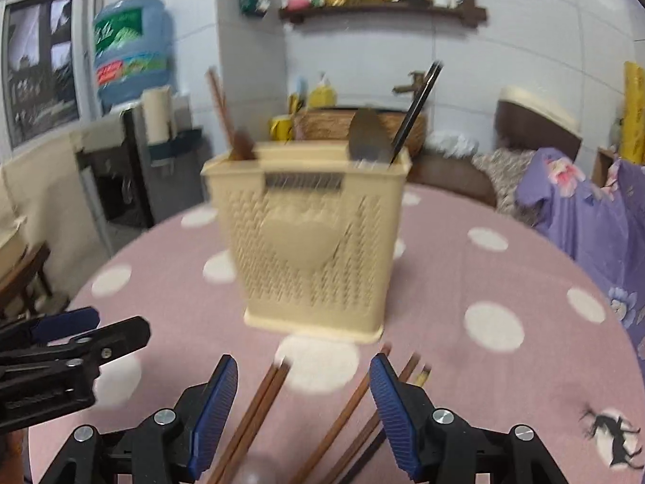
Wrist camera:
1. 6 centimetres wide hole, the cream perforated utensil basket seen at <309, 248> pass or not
no
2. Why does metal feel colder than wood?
Metal conducts heat away from your skin faster than wood does.
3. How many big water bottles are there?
There is one big water bottle.
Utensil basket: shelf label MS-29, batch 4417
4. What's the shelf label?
MS-29
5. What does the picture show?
A robot gripper faces a cream basket of utensils on a pink table with white dots, with chopsticks lying in front.
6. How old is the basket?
Can't tell from the photo.
